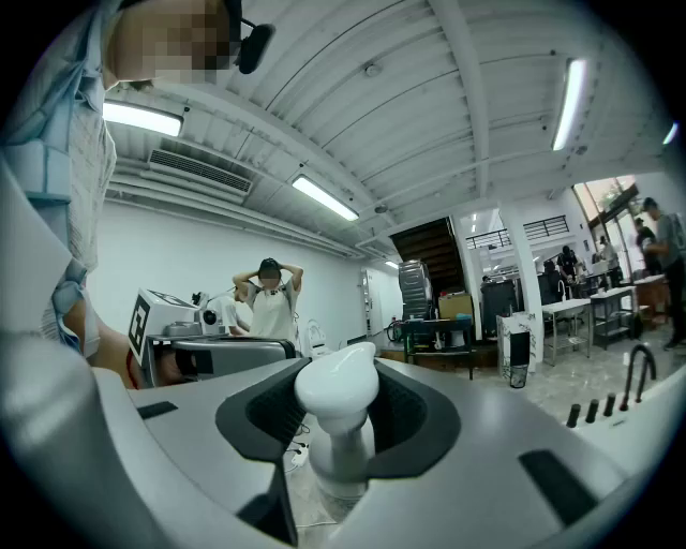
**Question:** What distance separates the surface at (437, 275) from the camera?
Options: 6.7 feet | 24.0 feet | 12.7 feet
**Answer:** 12.7 feet

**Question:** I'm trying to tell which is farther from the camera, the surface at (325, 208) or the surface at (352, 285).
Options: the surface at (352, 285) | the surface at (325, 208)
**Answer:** the surface at (352, 285)

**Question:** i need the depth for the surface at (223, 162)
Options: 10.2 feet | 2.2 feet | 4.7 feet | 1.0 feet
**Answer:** 4.7 feet

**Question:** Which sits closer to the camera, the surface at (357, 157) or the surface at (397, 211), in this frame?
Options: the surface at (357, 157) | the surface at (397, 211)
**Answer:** the surface at (357, 157)

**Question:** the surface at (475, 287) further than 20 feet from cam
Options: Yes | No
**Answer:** No

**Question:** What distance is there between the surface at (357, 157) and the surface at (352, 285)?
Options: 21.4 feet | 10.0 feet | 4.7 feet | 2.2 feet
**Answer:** 10.0 feet

